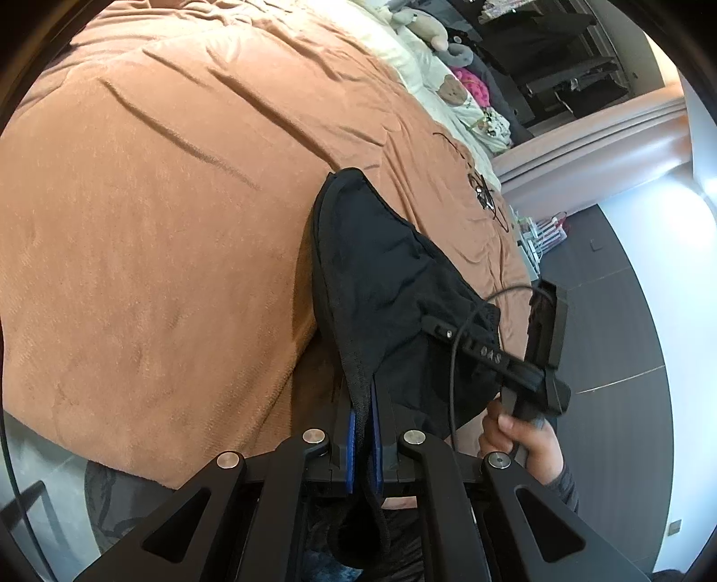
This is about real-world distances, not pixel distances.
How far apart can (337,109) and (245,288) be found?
0.34 m

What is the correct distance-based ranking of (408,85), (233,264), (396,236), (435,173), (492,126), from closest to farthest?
(233,264) < (396,236) < (435,173) < (408,85) < (492,126)

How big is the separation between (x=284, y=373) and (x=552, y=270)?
197.5 centimetres

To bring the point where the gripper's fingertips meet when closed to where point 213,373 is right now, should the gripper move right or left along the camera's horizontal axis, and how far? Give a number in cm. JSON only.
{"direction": "left", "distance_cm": 8.3}

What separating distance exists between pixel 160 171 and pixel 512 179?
1.83 meters

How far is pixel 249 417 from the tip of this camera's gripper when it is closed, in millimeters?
71

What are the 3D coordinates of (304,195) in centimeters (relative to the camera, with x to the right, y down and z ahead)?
(-5.3, -10.8, 23.8)

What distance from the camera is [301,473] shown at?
61 mm

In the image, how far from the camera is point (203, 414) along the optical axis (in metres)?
0.13

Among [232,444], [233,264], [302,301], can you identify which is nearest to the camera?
[232,444]

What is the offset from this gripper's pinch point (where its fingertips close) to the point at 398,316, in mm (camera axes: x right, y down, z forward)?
(35, -31, 130)

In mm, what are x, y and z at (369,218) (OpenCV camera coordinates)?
(9, -97, 274)

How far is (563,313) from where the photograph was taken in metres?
0.21

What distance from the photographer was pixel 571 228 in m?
1.52

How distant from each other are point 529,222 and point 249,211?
5.688 ft

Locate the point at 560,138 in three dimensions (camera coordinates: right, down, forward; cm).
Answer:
(117.3, -102.5, 106.7)

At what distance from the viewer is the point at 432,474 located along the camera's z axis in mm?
61

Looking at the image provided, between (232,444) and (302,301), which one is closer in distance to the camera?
(232,444)

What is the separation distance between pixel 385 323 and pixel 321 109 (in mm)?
308

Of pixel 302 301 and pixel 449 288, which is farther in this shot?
pixel 449 288

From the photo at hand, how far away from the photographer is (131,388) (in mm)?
102

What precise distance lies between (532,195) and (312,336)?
6.221ft

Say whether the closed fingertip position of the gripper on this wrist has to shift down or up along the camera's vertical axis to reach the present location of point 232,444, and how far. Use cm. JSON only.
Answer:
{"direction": "down", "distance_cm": 4.0}

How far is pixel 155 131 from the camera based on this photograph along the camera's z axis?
0.449 feet

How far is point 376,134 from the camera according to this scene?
39.6 cm

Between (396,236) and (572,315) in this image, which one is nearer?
(396,236)

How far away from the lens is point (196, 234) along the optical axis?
154 millimetres
